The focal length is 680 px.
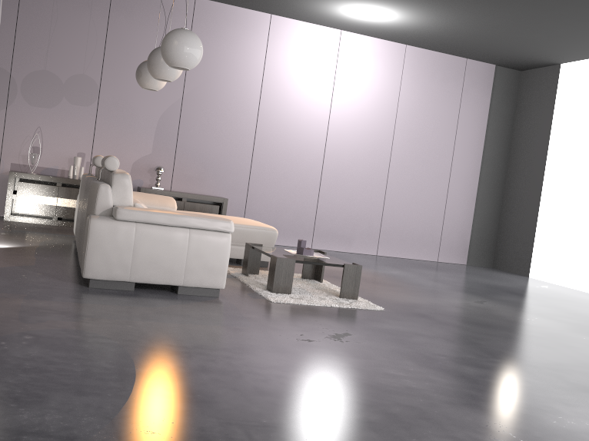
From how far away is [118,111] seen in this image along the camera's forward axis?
8351mm

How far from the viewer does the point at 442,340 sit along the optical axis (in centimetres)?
418

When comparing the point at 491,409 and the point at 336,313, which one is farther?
the point at 336,313

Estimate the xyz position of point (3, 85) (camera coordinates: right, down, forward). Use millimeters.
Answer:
(-3367, -1562, 7915)

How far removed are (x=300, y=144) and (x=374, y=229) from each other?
163 centimetres

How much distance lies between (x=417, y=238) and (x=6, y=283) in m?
6.71

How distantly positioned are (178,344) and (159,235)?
1.34 metres

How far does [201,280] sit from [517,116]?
23.5ft

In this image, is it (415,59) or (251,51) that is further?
(415,59)

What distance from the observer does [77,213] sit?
250 inches

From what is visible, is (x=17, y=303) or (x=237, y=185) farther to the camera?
(x=237, y=185)

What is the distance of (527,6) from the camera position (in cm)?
703

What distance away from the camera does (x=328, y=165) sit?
30.5 feet

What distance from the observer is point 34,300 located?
379cm

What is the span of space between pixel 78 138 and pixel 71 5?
157 centimetres

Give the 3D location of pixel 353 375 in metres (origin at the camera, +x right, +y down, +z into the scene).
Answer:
(0.27, 0.71, 3.11)

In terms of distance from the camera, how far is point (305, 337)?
3.76 m

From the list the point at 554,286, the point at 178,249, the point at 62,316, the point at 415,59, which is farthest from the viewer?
the point at 415,59

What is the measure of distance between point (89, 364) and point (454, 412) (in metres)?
1.48

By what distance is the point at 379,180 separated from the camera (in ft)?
31.4

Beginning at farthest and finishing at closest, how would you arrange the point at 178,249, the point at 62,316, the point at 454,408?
the point at 178,249, the point at 62,316, the point at 454,408

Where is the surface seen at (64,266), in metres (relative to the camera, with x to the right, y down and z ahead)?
(-1.69, 0.34, 5.04)

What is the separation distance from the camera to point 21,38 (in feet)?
26.0
